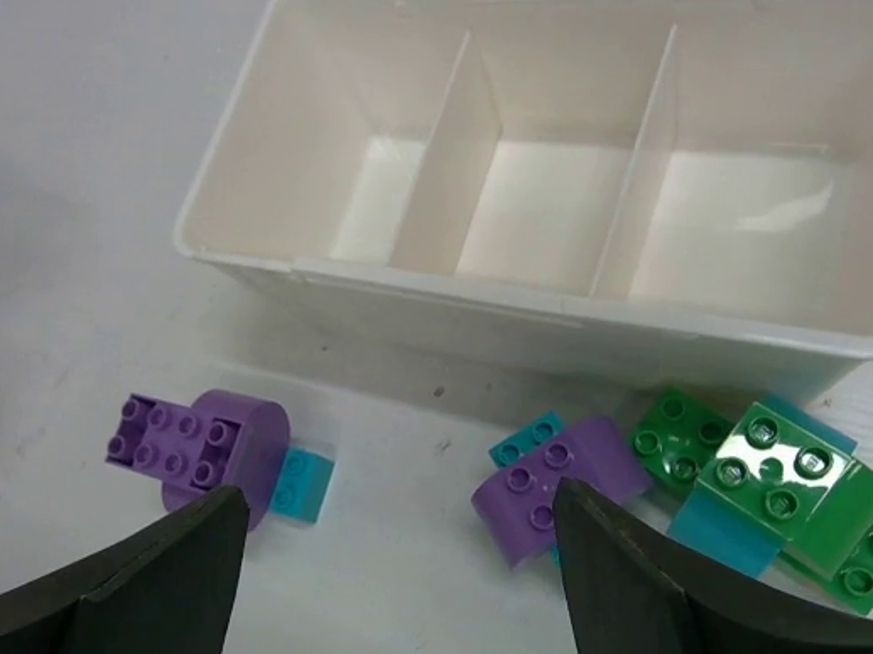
From the camera's view, does putting your hand on the right side of the purple studded plastic brick located at [590, 452] and pushing move the purple studded plastic brick located at [590, 452] toward the small teal brick located at [308, 472]?
Answer:
yes
Scanning the image column by column from left to right, which do you reach first, the purple studded plastic brick located at [590, 452] or the small teal brick located at [308, 472]?
Answer:
the small teal brick
